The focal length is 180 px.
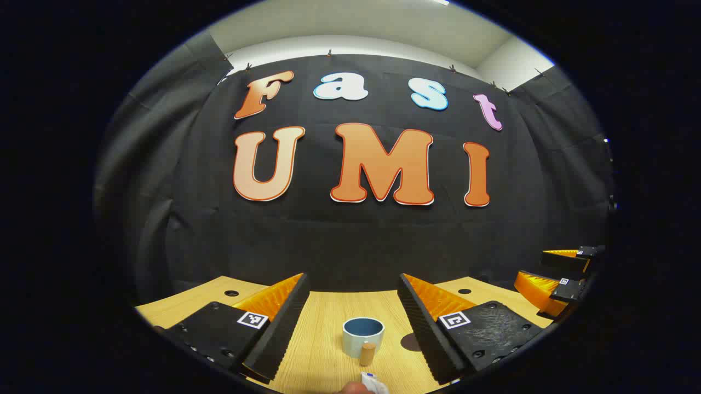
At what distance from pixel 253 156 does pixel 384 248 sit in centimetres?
62.4

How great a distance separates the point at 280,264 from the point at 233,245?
0.738ft

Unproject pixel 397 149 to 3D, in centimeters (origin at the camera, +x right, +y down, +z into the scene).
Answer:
(16.6, -20.8, 58.7)

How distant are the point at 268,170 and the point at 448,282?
2.792 ft

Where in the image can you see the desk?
(323, 350)

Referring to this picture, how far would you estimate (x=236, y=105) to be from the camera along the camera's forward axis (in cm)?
58.1

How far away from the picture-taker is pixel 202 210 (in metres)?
0.566

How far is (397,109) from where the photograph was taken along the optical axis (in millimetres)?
598

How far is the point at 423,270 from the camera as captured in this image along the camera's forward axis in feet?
1.927

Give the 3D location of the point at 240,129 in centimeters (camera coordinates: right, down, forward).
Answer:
(-47.2, -34.3, 58.1)

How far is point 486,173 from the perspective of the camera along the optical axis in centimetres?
55.9

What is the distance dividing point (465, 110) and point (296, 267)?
1.035 meters

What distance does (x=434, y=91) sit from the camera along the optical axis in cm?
57.7

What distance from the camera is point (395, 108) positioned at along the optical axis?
0.597m

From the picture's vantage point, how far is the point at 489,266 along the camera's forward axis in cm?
55.4

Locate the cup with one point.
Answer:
(363, 334)
